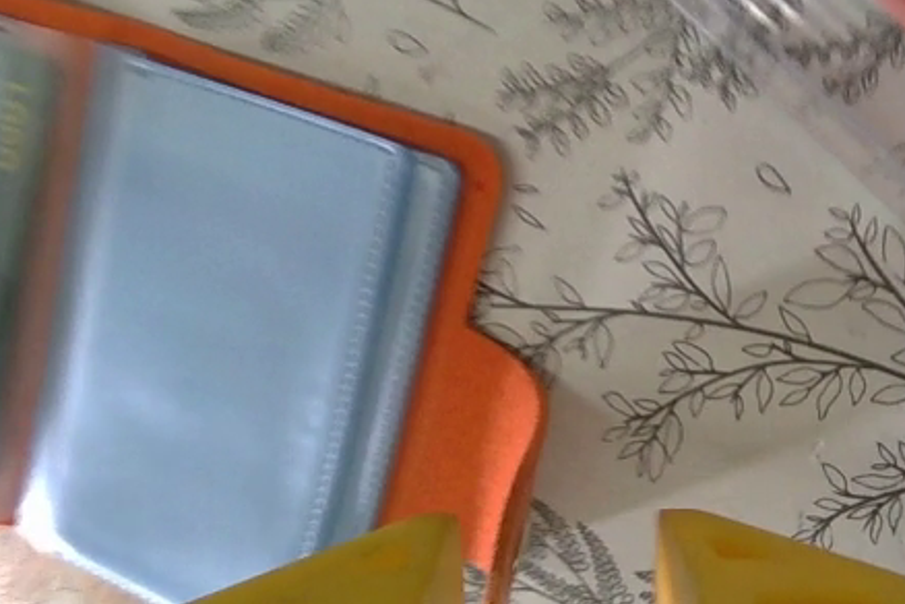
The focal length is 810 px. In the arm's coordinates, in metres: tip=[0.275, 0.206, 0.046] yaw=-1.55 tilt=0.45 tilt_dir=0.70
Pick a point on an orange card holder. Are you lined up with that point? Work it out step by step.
Orange card holder: at (476, 414)
Going straight down, the gripper lands at: (622, 445)
Gap right in the picture ≈ -0.024 m
Gap up in the picture ≈ 0.004 m
Picture right, in the arm's axes = (cos(yaw), sin(yaw)) = (cos(-1.55), sin(-1.55)) = (0.021, -1.000)
Picture up, in the arm's axes = (-sin(yaw), cos(yaw)) = (1.000, 0.021)
Move = gap right · picture right + gap up · picture up = -0.024 · (0.021, -1.000) + 0.004 · (1.000, 0.021) = (0.003, 0.024) m
New position = tip + move = (0.275, 0.206) + (0.003, 0.024) = (0.278, 0.230) m
Length of the move = √(0.003² + 0.024²) = 0.024 m
Lined up (within 0.02 m)? 0.024 ≥ 0.02, so no
